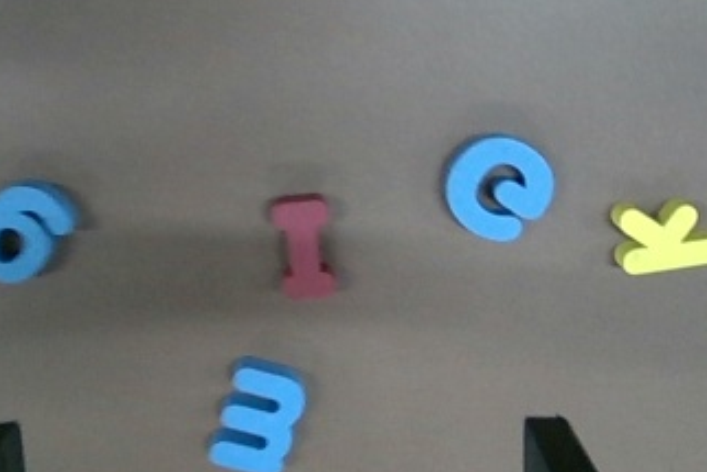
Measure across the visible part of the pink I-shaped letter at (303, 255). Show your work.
True size ≈ 3.3 cm
Edges: (298, 195), (307, 298)
Size in pixels = √((307 - 298)² + (298 - 195)²) = 103 px
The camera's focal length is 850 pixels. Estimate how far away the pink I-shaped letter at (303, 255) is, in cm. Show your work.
Depth = focal length · true size / size in pixels = 850 · 3.3 / 103 = 27.2 cm
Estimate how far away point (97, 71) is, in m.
0.25
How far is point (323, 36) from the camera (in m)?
0.25
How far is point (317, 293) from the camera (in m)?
0.26
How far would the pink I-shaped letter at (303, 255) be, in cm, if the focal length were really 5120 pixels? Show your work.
Depth = focal length · true size / size in pixels = 5120 · 3.3 / 103 = 164.0 cm
